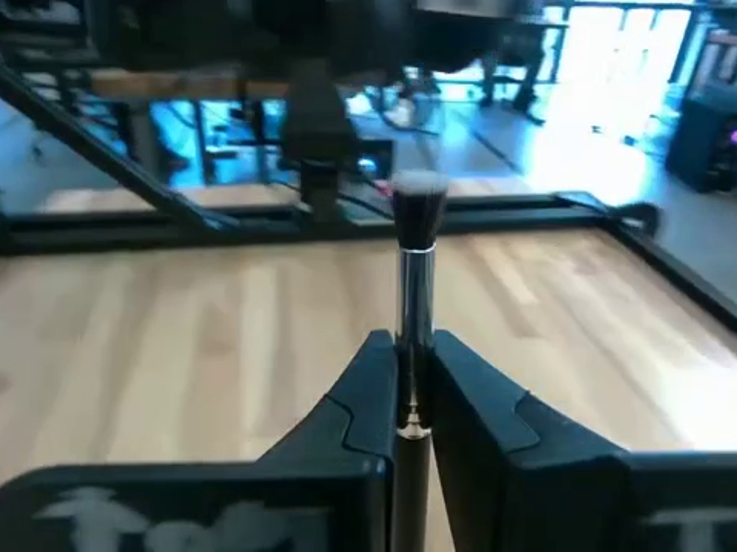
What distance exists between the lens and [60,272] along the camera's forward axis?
1.703 feet

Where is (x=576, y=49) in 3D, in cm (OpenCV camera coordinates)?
(182.2, -198.0, 430.0)

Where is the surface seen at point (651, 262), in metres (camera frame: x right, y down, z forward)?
(0.325, -0.015, 0.566)

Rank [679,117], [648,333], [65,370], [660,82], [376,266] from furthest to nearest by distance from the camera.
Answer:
[660,82] > [679,117] > [376,266] > [648,333] > [65,370]

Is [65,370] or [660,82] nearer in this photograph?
[65,370]

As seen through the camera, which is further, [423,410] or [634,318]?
[634,318]

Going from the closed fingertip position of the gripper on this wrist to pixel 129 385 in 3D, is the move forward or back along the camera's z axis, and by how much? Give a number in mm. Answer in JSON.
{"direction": "forward", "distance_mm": 275}

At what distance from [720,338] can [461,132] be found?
3.606 meters

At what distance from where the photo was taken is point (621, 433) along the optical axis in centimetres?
35.8

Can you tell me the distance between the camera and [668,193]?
2.965m

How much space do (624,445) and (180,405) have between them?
32.1 centimetres

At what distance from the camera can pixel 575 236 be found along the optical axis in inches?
24.60

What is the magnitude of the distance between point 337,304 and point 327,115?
0.646 feet

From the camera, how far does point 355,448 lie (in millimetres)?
60

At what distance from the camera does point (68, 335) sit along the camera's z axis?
1.421 feet

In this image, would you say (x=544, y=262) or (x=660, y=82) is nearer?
(x=544, y=262)

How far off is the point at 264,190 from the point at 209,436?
0.420 meters

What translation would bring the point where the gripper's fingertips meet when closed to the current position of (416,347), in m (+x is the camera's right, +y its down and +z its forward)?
(-0.002, -0.004, -0.016)

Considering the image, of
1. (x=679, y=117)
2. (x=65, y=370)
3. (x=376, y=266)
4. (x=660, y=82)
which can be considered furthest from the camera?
(x=660, y=82)

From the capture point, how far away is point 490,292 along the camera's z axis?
51.3 centimetres

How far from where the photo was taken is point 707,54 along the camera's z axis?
3231 mm

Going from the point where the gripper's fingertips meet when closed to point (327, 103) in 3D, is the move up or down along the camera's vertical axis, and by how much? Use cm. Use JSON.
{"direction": "up", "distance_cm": 19.6}

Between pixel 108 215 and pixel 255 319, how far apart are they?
262mm

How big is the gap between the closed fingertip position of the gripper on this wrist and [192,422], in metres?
0.296

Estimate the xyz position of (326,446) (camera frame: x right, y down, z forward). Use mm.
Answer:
(-5, 21, 60)

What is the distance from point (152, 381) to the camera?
1.279 ft

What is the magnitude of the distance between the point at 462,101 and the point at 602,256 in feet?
13.981
